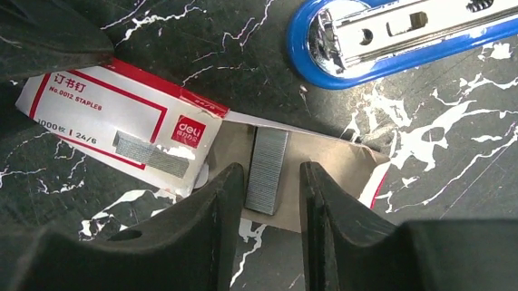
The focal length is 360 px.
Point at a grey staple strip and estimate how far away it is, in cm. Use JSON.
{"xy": [268, 140], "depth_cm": 14.4}
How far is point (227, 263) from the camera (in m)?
0.102
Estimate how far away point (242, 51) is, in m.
0.141
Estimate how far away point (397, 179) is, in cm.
15.4
